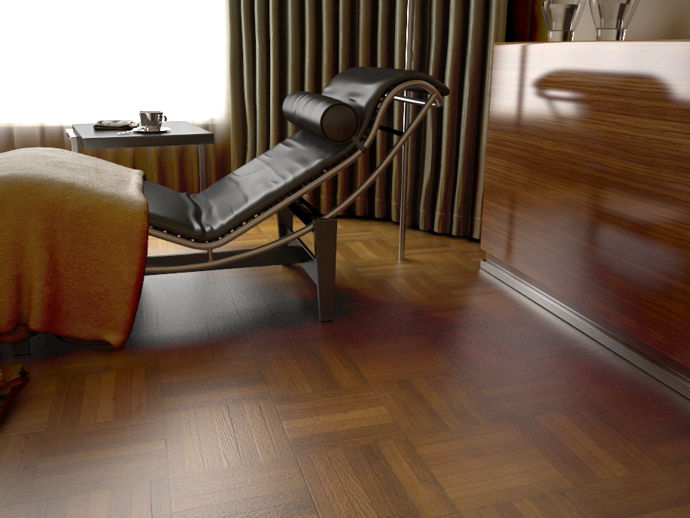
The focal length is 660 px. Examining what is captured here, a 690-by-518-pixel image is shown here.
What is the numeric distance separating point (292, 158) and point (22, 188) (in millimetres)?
840

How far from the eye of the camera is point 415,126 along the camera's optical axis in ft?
6.87

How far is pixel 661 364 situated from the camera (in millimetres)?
1827

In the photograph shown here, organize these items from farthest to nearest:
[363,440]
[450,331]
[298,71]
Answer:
[298,71], [450,331], [363,440]

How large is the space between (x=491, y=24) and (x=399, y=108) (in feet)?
1.95

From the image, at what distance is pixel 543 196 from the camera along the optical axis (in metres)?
2.23

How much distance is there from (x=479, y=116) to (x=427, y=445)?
1.89 meters

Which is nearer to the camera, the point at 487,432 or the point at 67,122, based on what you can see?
the point at 487,432

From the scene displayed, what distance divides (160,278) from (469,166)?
56.7 inches

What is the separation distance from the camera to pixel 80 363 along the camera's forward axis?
188 cm

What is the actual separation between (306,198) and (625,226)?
1909 mm

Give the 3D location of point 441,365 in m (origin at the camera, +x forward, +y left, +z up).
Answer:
(1.89, -0.27, -0.30)

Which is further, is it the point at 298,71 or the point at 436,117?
the point at 298,71

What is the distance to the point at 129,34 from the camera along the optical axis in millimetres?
3449

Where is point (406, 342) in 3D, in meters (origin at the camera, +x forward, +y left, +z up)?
(2.03, -0.19, -0.25)

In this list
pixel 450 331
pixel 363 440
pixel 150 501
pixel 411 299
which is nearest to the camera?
pixel 150 501

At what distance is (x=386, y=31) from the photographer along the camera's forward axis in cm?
313

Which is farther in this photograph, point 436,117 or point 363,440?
point 436,117

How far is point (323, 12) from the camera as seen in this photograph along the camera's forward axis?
10.5 feet

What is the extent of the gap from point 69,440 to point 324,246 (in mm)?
907

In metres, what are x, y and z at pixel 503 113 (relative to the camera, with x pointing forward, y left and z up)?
(2.43, -0.59, 0.54)

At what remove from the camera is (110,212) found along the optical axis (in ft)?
6.18

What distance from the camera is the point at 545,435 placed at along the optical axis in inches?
61.3
